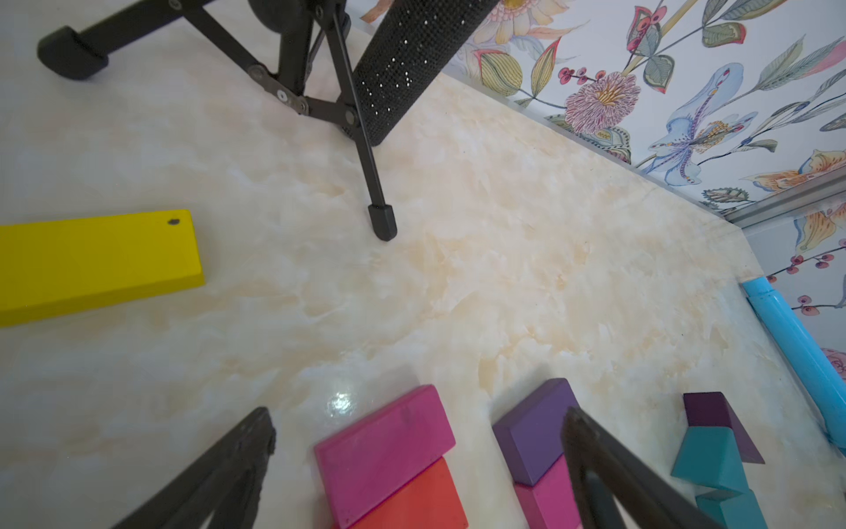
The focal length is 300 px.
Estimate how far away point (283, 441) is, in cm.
12.7
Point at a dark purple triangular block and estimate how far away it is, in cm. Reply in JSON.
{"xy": [709, 410], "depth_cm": 25.2}
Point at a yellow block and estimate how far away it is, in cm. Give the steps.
Position in the image: (77, 265)
Endpoints: (94, 218), (102, 306)
Size in the image = √((102 − 94)² + (306 − 218)²) = 88 px
Physical size ≈ 3.2 cm
Distance from the camera = focal length × physical size / size in the image = 300 × 3.2 / 88 = 10.9 cm
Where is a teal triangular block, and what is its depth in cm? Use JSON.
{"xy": [709, 465], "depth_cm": 21.8}
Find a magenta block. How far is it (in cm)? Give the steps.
Position in the image: (371, 458)
Endpoints: (325, 490), (447, 420)
Size in the image = √((447 − 325)² + (490 − 420)²) = 141 px
Physical size ≈ 6.0 cm
Distance from the camera = focal length × physical size / size in the image = 300 × 6.0 / 141 = 12.8 cm
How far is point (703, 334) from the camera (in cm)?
33.5
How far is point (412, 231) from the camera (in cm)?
20.0
